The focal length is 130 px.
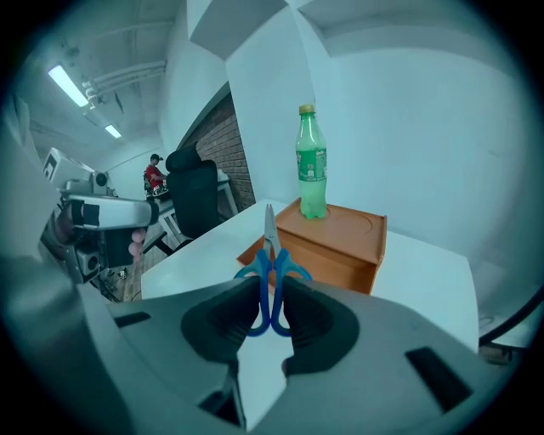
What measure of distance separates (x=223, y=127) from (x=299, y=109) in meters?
1.032

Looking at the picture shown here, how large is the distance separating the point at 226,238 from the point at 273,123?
17.30 inches

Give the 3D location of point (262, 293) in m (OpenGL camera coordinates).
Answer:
(-0.008, -0.069, -0.101)

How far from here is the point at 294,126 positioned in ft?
1.177

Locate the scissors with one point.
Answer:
(270, 276)

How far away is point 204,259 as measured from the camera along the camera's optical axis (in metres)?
0.341

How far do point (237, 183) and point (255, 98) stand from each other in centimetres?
89.6

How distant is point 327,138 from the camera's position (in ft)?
1.031

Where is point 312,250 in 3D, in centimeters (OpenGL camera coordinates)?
(9.5, -8.4, -28.5)

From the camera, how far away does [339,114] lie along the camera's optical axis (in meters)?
0.258

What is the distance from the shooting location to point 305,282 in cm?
8.7

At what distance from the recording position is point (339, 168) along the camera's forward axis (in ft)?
1.097

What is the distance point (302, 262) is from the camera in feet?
0.905

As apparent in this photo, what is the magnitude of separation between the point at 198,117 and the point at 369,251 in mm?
1510

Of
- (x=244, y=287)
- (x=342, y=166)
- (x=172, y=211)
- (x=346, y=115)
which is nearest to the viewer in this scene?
(x=244, y=287)

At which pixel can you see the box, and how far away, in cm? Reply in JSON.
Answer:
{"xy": [327, 241], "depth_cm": 23.5}

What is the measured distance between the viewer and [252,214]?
20.34 inches

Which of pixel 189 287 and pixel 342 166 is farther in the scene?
pixel 342 166

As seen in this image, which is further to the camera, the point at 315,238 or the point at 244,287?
the point at 315,238
